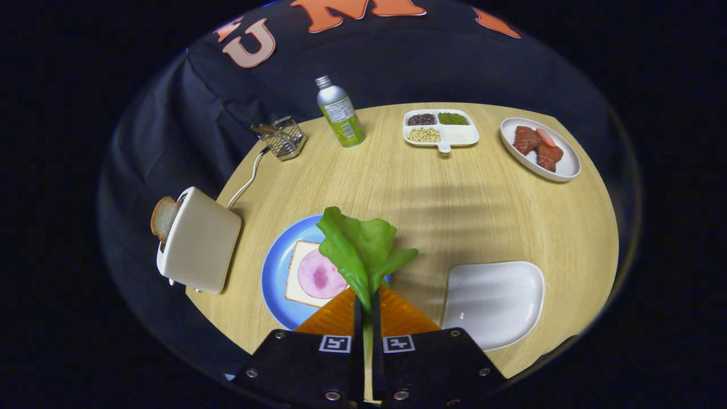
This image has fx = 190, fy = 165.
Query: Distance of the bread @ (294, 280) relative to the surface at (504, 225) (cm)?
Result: 30.9
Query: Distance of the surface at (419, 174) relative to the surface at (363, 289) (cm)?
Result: 24.8
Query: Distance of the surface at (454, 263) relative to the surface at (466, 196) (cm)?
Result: 11.8
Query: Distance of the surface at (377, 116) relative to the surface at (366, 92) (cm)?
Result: 18.4
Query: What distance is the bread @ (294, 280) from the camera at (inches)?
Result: 9.0
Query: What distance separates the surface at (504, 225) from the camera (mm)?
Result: 212
